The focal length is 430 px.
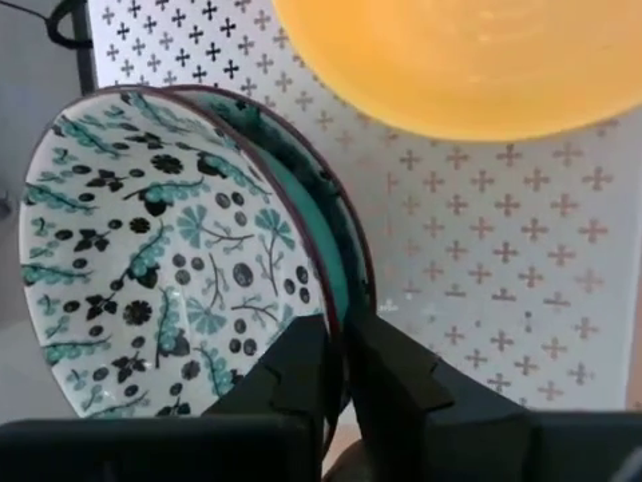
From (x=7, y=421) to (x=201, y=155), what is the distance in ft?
8.852

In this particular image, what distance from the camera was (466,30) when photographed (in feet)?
0.446

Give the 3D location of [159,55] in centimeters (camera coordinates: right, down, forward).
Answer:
(-7.1, -8.2, 18.6)

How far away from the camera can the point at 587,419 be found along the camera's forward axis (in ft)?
0.120

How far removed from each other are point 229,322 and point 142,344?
35 millimetres

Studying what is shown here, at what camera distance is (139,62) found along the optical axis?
191mm

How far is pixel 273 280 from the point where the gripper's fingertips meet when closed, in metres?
0.048

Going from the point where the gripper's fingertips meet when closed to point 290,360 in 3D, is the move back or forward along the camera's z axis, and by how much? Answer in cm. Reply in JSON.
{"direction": "back", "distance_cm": 3.5}

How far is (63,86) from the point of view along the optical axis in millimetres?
1479

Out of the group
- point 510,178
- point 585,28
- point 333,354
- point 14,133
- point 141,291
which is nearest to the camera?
point 333,354

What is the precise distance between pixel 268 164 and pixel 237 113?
0.068 ft

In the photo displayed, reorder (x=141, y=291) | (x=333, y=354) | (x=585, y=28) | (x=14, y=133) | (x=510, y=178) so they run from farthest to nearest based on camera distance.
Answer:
(x=14, y=133)
(x=141, y=291)
(x=510, y=178)
(x=585, y=28)
(x=333, y=354)

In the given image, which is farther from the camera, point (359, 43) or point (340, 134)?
point (340, 134)

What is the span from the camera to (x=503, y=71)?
0.438 feet

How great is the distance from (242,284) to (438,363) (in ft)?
0.323

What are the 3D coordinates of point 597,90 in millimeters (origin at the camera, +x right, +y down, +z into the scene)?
(60, -33, 99)

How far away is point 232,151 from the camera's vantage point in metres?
0.126

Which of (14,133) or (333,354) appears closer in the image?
(333,354)

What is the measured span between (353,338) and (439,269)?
0.076 m

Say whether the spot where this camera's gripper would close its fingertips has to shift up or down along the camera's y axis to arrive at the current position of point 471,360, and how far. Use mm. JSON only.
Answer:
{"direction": "down", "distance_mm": 23}

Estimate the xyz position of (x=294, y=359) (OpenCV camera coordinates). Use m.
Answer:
(-0.005, 0.021, 0.076)

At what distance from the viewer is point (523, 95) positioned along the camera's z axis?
0.424 ft

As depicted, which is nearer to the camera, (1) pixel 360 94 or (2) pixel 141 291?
(1) pixel 360 94

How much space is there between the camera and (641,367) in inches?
10.37

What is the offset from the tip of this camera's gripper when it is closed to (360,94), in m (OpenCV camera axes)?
(0.008, -0.058, 0.003)

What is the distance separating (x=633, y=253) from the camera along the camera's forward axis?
13.7 centimetres

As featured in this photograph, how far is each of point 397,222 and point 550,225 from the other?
4.9 centimetres
